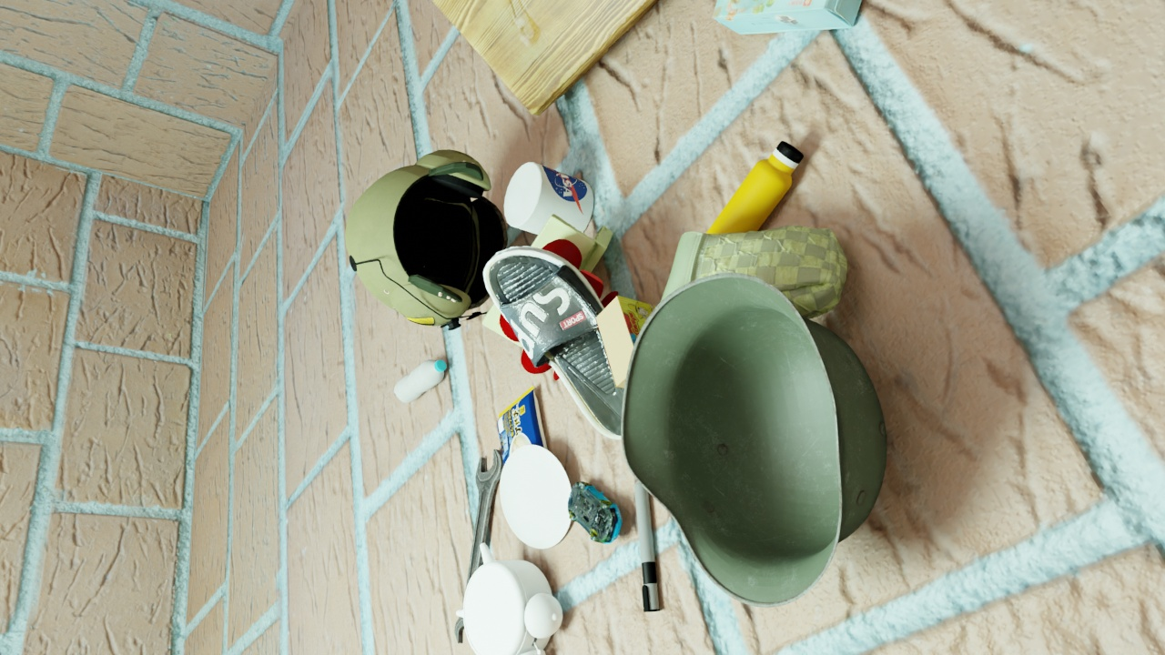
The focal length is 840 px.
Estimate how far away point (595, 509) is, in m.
0.977
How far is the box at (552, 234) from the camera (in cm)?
110.6
